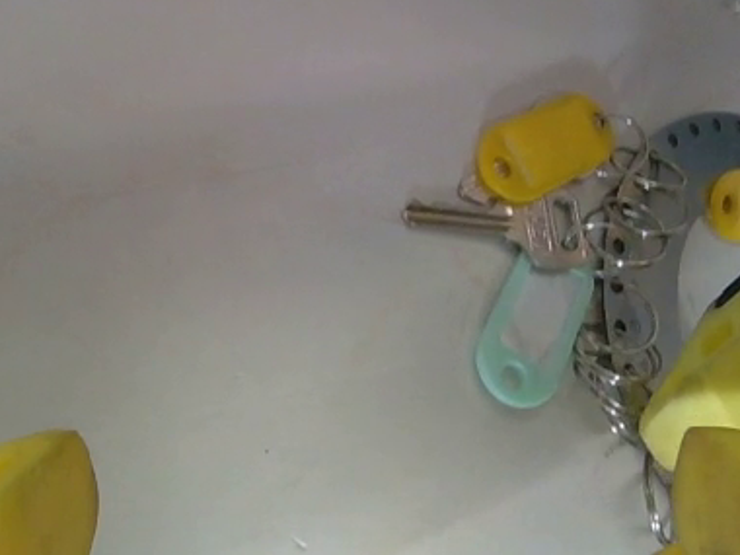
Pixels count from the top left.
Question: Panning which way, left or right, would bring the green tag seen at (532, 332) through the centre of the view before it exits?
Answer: right

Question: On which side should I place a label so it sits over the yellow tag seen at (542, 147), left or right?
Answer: right

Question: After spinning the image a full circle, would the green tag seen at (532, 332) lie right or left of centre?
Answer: right

